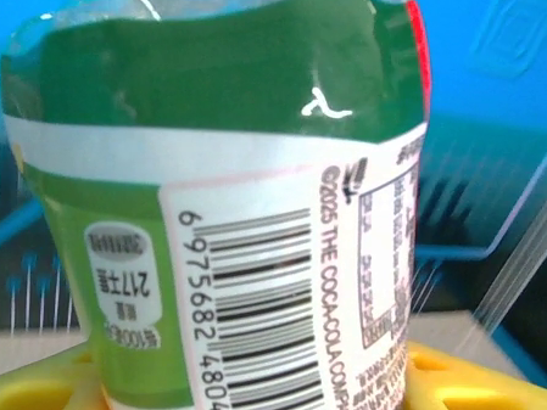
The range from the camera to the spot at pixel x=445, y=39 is 630 millimeters.
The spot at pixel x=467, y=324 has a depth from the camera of 969 millimeters.
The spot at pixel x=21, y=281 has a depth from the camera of 615 millimeters.
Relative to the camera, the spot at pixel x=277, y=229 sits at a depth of 54 millimeters.
